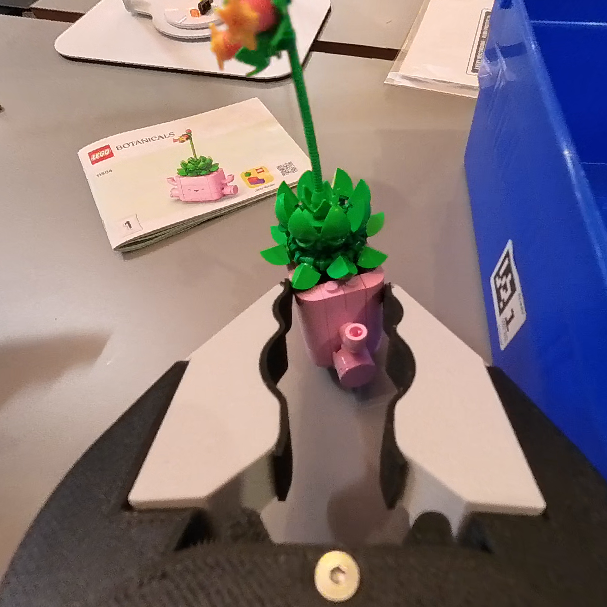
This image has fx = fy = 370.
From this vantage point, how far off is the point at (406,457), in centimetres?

Close to 6.7 cm.

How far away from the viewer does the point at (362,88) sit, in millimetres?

304 mm, roughly.

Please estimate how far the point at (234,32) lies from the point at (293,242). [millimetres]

64 mm or so.

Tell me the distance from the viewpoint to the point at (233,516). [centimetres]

About 6.0 cm from the camera.

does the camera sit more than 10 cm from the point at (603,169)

yes

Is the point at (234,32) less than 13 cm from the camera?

yes

